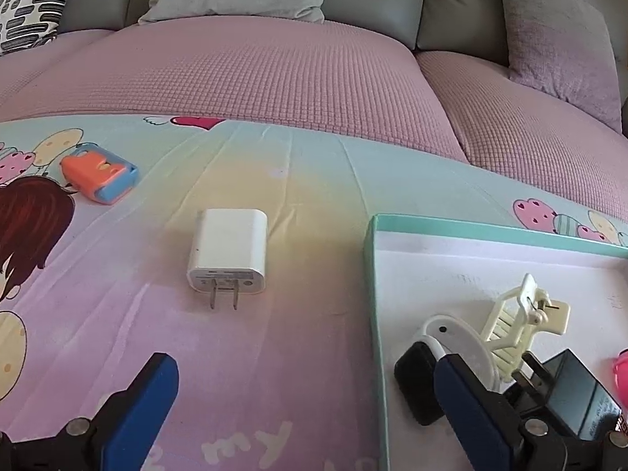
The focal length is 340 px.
need width of the white charger
I need it in cm. Probably around 4.1 centimeters.
Is the table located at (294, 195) farther from the camera than the white charger, or is it the other way around? The more distant is the table.
Estimate the distance that separates the table and the white charger located at (228, 253). I need it in cm. About 8.1 centimeters, straight-line.
